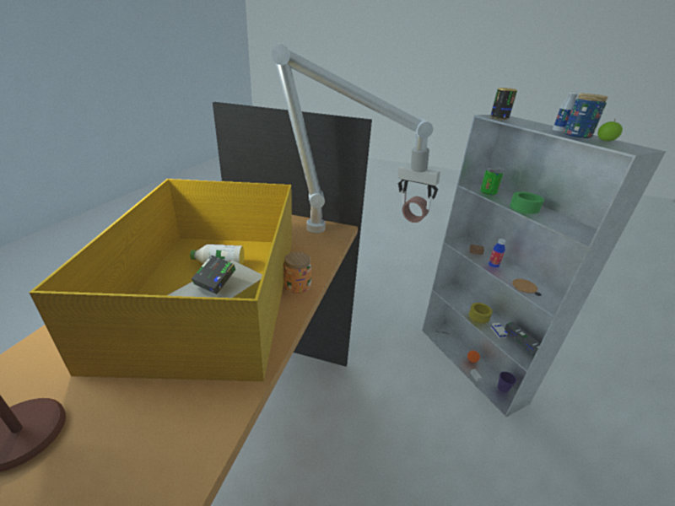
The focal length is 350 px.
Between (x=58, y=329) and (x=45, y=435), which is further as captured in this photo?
(x=58, y=329)

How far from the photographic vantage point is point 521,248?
1565 millimetres

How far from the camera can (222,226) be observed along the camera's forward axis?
121.4 centimetres

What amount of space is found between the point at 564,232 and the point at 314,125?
3.167 feet

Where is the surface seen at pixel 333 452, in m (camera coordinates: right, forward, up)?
(-0.016, 1.435, -0.820)

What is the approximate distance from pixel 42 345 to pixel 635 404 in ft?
7.847

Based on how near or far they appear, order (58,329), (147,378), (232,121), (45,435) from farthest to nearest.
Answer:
(232,121) → (147,378) → (58,329) → (45,435)

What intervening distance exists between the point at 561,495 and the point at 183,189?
1791 millimetres

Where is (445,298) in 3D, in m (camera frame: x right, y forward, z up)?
(0.574, 1.862, -0.241)

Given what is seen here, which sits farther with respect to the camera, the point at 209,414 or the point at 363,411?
the point at 363,411

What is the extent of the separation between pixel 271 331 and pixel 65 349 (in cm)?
40.4

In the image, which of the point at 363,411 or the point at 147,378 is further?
the point at 363,411

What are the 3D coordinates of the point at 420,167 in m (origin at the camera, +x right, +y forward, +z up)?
(0.296, 1.244, 0.305)

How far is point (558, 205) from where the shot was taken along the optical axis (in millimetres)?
1381

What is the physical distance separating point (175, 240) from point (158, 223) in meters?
0.142

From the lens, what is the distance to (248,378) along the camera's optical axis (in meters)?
0.738

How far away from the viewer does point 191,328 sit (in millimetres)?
664

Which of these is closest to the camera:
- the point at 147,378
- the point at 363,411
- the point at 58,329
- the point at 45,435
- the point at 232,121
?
the point at 45,435

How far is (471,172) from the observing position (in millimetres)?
1607

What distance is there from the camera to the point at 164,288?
98.9 centimetres

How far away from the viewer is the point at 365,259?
2.740 m

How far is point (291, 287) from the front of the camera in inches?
39.22

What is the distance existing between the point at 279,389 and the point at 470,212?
50.26 inches
